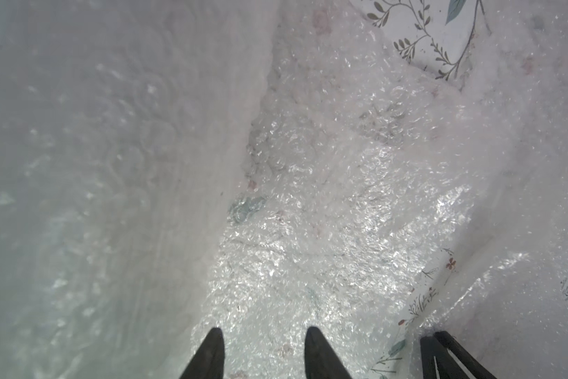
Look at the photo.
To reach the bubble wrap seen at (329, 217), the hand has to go right.
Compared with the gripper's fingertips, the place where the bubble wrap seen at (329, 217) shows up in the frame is higher.
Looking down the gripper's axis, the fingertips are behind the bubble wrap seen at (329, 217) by 0.088 m.
